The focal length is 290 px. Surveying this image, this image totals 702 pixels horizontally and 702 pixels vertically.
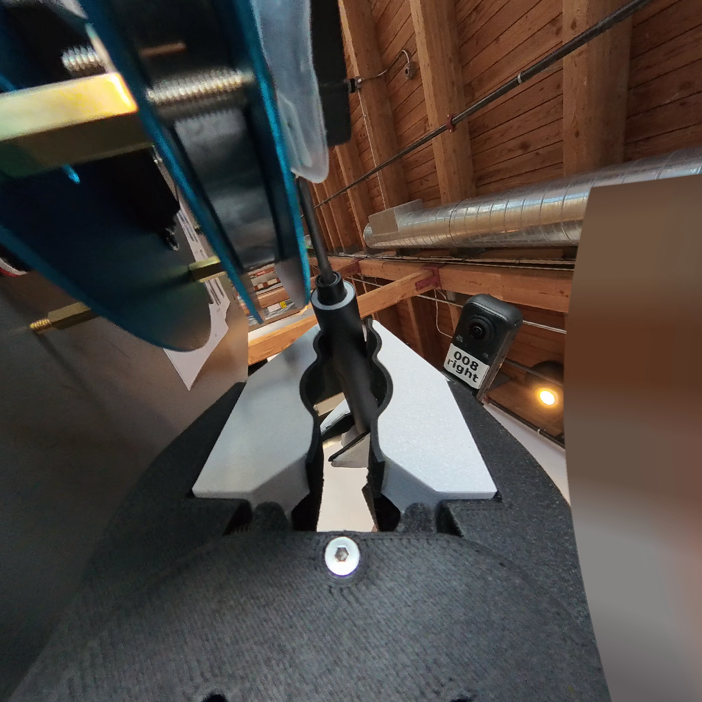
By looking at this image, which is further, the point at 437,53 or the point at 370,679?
the point at 437,53

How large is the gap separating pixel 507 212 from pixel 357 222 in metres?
3.514

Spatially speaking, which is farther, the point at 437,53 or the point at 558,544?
the point at 437,53

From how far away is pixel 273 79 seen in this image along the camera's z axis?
46 millimetres

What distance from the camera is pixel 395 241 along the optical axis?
3.254 metres

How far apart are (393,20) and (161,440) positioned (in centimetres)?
434.7

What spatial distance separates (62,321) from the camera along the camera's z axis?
91 mm

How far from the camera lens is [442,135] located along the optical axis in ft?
8.414

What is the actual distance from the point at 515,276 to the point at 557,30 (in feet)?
4.724

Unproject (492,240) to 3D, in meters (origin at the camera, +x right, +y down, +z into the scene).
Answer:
(0.968, -0.755, 2.012)

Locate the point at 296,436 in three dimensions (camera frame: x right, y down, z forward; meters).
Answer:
(-0.014, 0.022, 0.076)

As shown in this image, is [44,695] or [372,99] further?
[372,99]

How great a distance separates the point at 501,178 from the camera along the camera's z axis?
8.265 feet

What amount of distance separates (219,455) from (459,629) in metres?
0.058

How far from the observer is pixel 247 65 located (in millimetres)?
39

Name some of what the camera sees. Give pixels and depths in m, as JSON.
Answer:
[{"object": "screwdriver", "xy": [334, 300], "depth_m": 0.104}, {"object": "blue assembly", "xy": [114, 246], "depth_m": 0.058}]

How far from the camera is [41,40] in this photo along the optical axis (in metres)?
0.049

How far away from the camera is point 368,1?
3.099 metres
